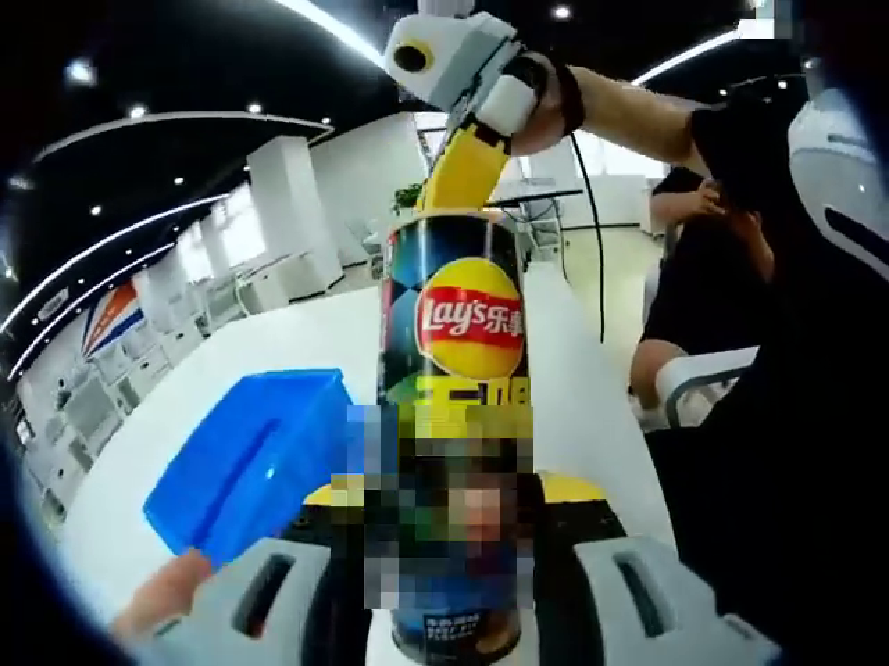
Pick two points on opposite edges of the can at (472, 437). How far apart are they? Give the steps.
Physical size ~ 3.6 cm
Edges: (397, 437), (517, 437)
Size in pixels = 517 - 397 = 120 px
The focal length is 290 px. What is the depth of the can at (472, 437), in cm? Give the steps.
Distance from the camera = focal length * physical size / size in pixels = 290 * 3.6 / 120 = 8.7 cm
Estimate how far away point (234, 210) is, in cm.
380.7
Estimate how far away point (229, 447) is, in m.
0.25
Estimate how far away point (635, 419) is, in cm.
22.3
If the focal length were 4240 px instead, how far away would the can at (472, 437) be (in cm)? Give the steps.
Distance from the camera = focal length * physical size / size in pixels = 4240 * 3.6 / 120 = 127.2 cm
